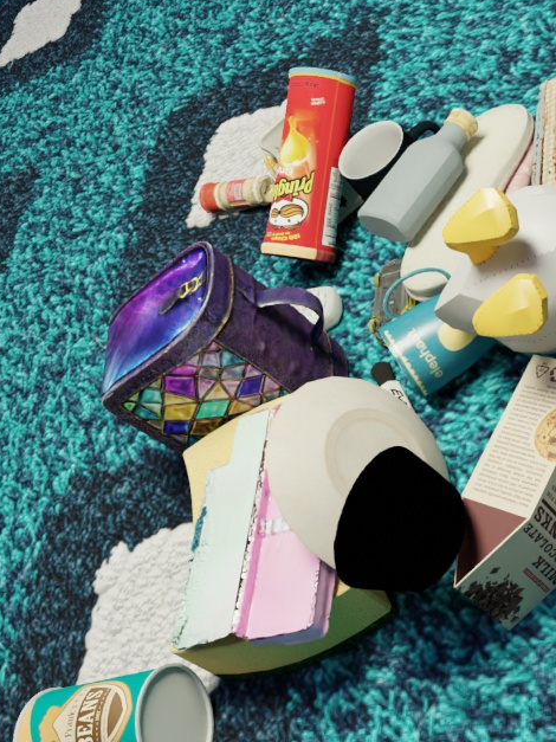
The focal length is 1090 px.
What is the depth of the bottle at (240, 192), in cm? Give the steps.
Edges: (198, 199), (271, 189)
Actual size across the line of sight ≈ 9.6 cm
Size in the image = √((271 − 198)² + (199 − 189)²) = 74 px
Distance from the camera = focal length × actual size / size in the image = 1090 × 9.6 / 74 = 141.4 cm
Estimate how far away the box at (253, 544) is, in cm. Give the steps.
Edges: (275, 408), (242, 639)
Actual size across the line of sight ≈ 20.8 cm
Size in the image = √((275 − 242)² + (639 − 408)²) = 233 px
Distance from the camera = focal length × actual size / size in the image = 1090 × 20.8 / 233 = 97.3 cm
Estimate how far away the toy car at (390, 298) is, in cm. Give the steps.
Edges: (398, 258), (380, 344)
Actual size across the line of sight ≈ 9.4 cm
Size in the image = √((398 − 380)² + (344 − 258)²) = 88 px
Distance from the camera = focal length × actual size / size in the image = 1090 × 9.4 / 88 = 116.4 cm
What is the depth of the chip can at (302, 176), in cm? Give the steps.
Edges: (326, 69), (297, 258)
Actual size across the line of sight ≈ 22.1 cm
Size in the image = √((326 − 297)² + (258 − 69)²) = 191 px
Distance from the camera = focal length × actual size / size in the image = 1090 × 22.1 / 191 = 126.1 cm
